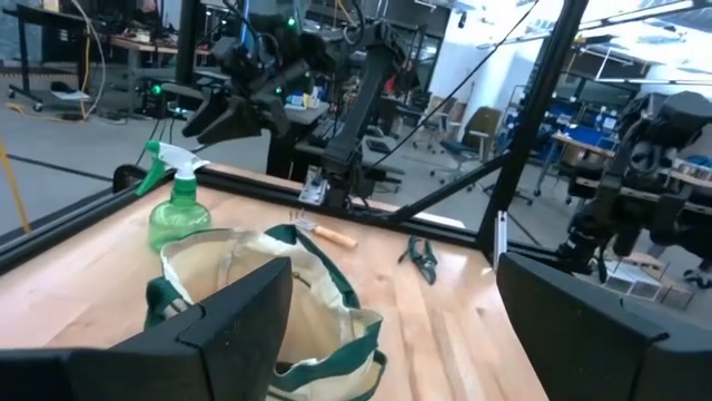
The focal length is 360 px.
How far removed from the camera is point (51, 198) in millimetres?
2199

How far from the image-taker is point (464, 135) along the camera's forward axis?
4.61 meters

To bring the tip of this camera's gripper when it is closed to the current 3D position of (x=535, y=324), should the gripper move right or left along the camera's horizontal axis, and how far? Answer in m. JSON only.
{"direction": "right", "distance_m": 0.033}

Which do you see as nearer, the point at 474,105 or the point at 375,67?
the point at 375,67

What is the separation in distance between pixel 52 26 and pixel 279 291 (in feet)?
16.34

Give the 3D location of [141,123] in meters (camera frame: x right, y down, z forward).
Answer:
(-2.525, -0.944, 4.160)

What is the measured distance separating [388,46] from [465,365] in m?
0.59

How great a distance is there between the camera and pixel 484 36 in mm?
4622

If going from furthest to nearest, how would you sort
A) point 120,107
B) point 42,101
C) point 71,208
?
point 120,107, point 42,101, point 71,208

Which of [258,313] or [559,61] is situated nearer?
[258,313]

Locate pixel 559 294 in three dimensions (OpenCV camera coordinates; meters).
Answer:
(0.044, 0.020, 0.078)

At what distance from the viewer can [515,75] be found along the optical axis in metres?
4.49

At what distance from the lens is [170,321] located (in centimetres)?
6.7

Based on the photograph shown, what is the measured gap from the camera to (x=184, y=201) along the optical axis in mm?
522

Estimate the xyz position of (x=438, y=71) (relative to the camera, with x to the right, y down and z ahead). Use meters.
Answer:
(1.036, -1.710, 4.643)

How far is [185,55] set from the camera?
42.33 inches

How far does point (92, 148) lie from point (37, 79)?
1540mm

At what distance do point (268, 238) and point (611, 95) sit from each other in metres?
5.74

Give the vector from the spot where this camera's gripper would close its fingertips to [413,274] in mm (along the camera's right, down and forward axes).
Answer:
(89, 109, 548)

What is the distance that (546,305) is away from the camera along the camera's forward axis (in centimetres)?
8.3

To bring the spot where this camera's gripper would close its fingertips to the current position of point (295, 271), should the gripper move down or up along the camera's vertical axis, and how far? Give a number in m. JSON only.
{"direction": "down", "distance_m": 0.045}

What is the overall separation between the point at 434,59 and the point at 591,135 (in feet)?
7.12

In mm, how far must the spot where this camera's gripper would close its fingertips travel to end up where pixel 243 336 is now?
50

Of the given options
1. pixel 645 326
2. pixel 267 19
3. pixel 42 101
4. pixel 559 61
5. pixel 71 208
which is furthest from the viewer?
pixel 42 101

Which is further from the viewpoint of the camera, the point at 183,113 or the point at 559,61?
the point at 183,113

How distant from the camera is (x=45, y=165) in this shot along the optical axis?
2587 mm

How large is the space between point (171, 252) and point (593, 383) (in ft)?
1.01
